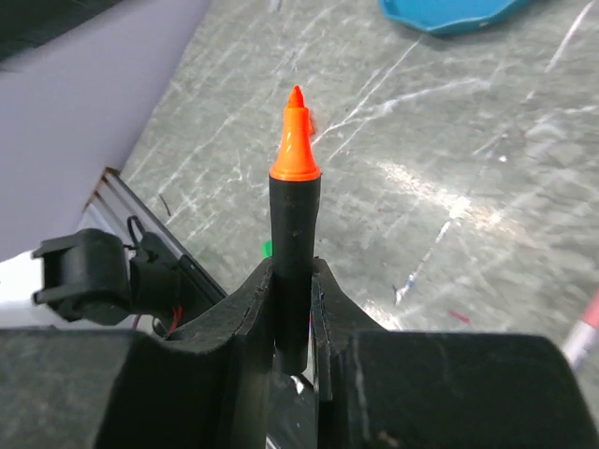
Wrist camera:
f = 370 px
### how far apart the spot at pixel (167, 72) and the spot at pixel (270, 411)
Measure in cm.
roughly 54.2 cm

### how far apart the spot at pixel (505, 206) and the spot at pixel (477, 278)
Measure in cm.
roughly 6.0 cm

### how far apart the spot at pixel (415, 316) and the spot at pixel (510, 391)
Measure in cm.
roughly 28.8 cm

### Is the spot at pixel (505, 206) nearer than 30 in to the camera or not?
yes

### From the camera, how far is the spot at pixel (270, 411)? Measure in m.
roughly 0.353 m

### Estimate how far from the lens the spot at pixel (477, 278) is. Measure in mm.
roughly 284 mm

